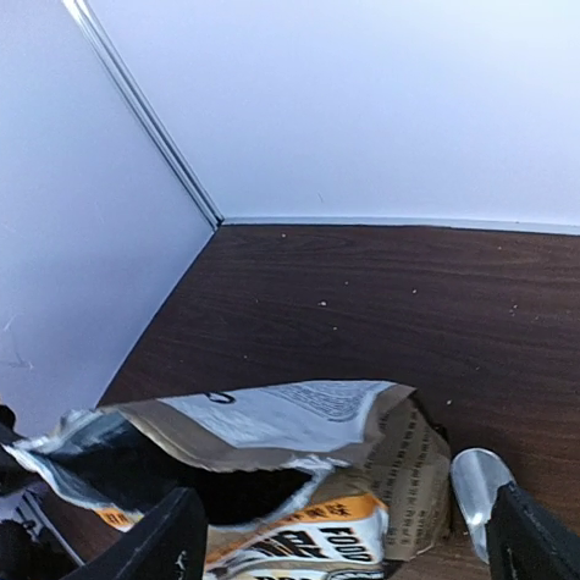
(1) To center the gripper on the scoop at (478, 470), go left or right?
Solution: For the scoop at (478, 470), it's right.
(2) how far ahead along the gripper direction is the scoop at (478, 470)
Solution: Roughly 6.8 inches.
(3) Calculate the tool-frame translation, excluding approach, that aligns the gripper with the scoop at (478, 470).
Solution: You'd move 4.7 inches to the right and 7.4 inches down.
